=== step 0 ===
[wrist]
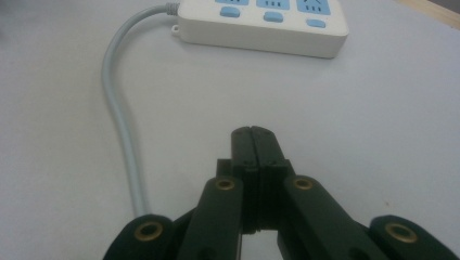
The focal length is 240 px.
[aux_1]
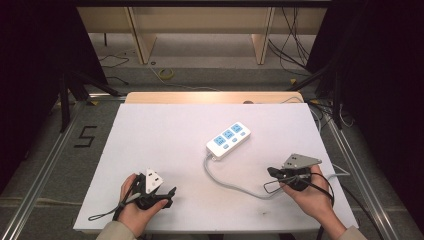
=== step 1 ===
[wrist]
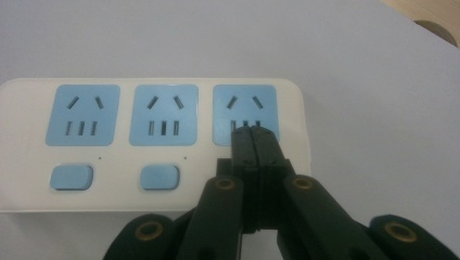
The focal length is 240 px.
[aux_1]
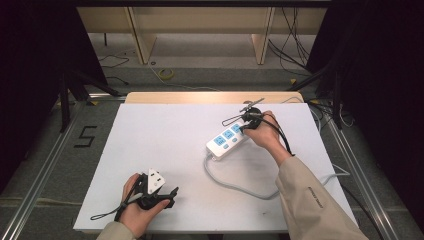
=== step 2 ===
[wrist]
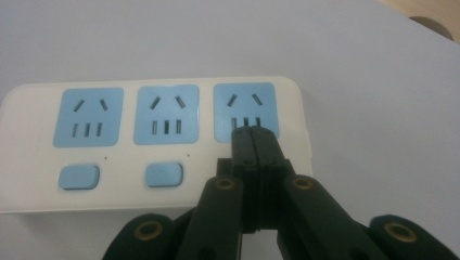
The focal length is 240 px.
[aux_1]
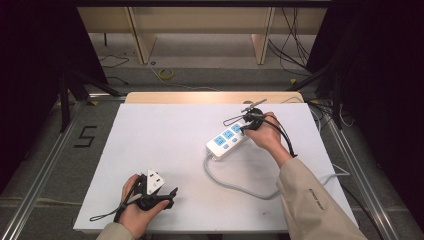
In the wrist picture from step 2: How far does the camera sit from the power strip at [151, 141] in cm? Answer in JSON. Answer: {"result_cm": 12.3}
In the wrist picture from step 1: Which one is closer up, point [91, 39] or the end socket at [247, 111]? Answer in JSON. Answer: {"result": "end socket at [247, 111]"}
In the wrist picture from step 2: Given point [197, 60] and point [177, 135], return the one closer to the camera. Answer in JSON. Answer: {"result": "point [177, 135]"}
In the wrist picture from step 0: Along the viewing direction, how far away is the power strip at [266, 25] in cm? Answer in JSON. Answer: {"result_cm": 22.1}
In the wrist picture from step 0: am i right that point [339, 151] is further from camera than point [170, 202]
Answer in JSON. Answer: {"result": true}
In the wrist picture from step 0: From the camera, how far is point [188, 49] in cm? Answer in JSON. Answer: {"result_cm": 23.8}
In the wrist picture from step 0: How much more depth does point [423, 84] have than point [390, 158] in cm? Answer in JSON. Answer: {"result_cm": 4.9}
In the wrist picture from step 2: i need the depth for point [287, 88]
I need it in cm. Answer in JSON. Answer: {"result_cm": 13.5}
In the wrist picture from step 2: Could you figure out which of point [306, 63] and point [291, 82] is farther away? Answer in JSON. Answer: {"result": "point [306, 63]"}
